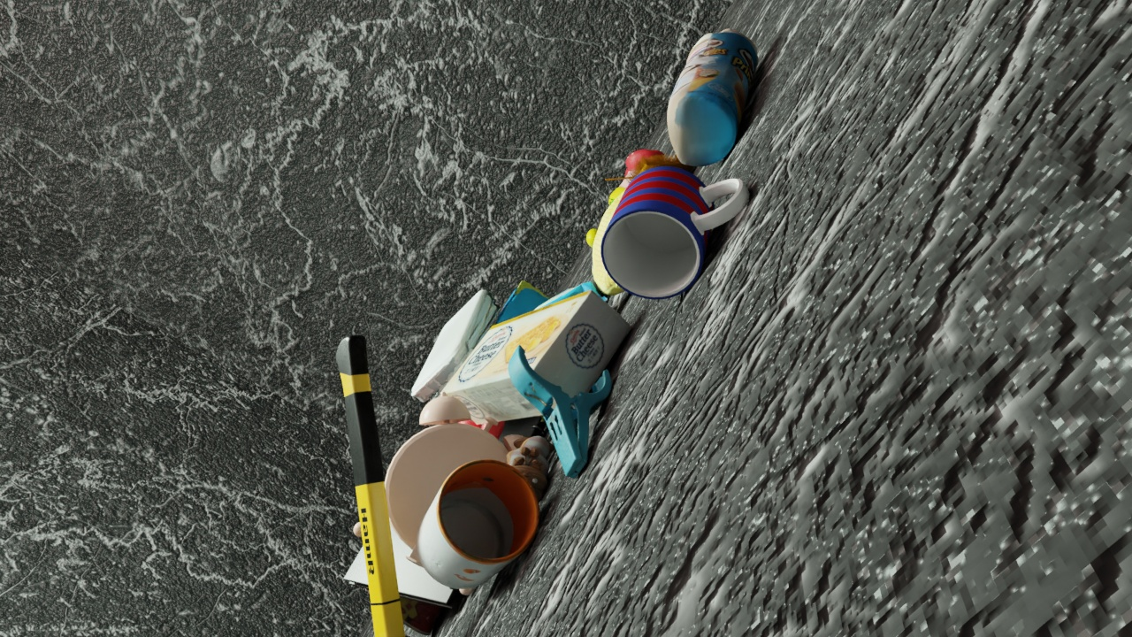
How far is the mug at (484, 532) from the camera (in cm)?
66.8
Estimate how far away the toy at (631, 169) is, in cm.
107.1
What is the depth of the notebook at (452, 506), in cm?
90.7
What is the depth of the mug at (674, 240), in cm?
60.3
